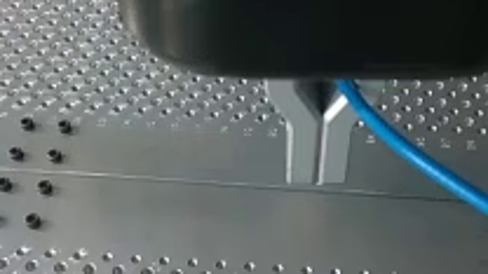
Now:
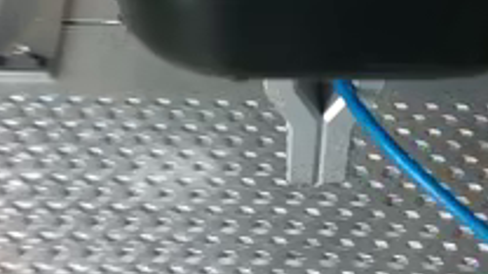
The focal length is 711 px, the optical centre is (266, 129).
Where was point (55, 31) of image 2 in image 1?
out of view
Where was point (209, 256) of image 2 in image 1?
out of view
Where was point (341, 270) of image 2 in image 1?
out of view
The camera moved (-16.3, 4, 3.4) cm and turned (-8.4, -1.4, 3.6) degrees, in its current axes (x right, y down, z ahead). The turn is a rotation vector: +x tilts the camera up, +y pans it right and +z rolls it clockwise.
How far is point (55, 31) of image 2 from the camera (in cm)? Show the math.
Same point in image 1: out of view, so can't triangulate
Depth by eye ≈ 51.2 cm
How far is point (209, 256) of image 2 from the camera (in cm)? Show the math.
Same point in image 1: out of view, so can't triangulate
Depth by eye ≈ 41.9 cm
